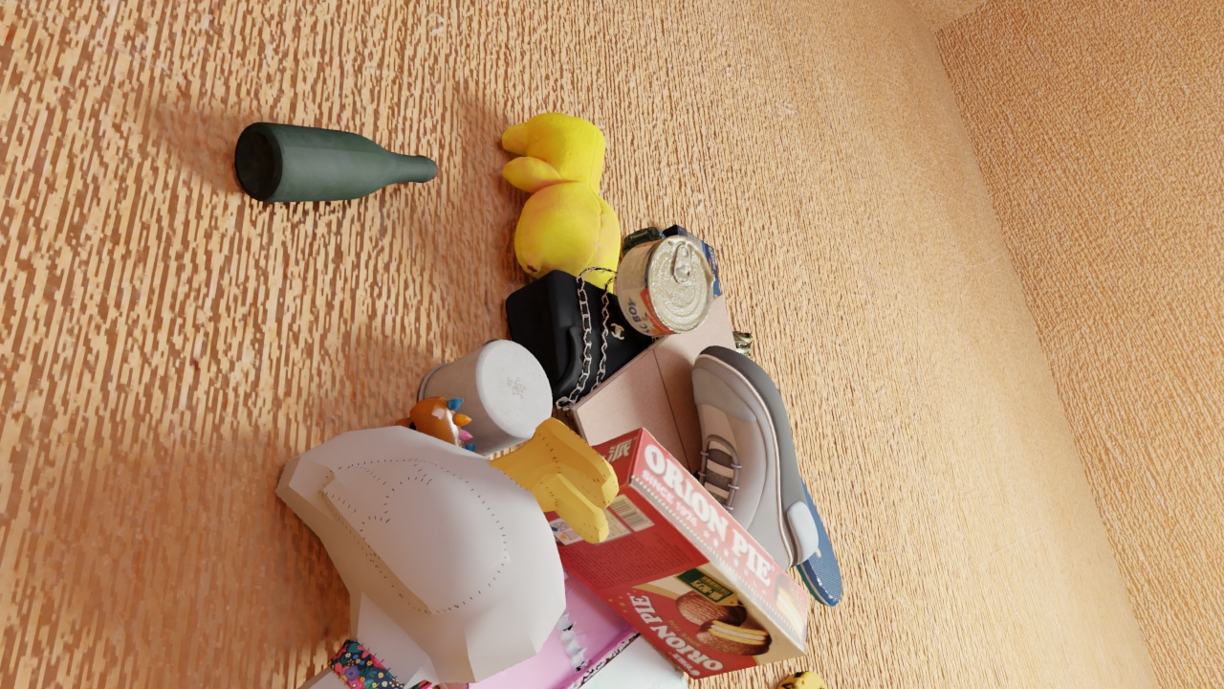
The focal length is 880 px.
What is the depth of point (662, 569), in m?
0.667
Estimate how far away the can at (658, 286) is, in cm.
77.3
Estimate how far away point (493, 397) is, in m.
0.660
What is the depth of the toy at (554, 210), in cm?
86.8
